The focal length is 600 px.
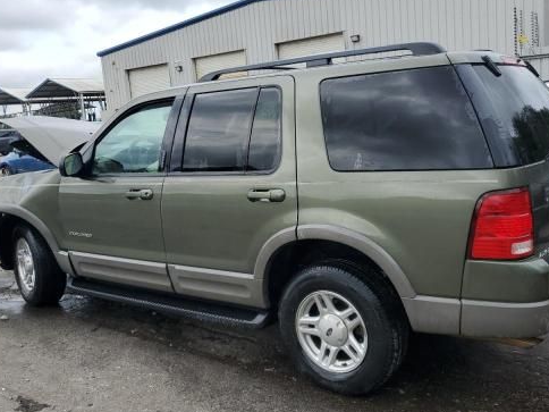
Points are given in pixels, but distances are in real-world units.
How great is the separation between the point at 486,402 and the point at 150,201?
246cm

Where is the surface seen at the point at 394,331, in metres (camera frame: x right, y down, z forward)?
(0.64, 0.67, 3.16)

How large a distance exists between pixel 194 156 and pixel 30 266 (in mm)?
2304

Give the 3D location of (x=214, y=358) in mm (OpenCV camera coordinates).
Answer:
(-410, 1048, 4127)

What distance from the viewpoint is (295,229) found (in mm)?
3374

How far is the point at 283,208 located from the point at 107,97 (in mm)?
24624

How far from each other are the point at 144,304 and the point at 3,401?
1.08m

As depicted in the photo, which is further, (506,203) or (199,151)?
(199,151)

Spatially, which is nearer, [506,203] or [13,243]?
[506,203]

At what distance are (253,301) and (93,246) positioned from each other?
1565mm

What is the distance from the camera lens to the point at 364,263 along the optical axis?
10.8ft

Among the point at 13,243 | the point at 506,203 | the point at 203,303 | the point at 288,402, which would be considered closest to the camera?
the point at 506,203

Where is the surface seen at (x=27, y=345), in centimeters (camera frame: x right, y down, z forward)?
(-186, 106, 457)

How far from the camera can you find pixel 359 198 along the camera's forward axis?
3.15 m

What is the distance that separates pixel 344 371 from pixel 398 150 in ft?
4.19

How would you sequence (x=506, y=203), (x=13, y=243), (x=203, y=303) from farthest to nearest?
(x=13, y=243) → (x=203, y=303) → (x=506, y=203)

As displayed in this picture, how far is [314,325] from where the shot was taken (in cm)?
346

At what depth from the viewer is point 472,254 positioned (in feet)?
9.31

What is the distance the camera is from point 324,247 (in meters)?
3.48

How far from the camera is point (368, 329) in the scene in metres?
3.20

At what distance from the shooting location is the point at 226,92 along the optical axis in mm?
3876

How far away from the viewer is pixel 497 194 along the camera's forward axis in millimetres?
2757

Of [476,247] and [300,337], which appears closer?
[476,247]
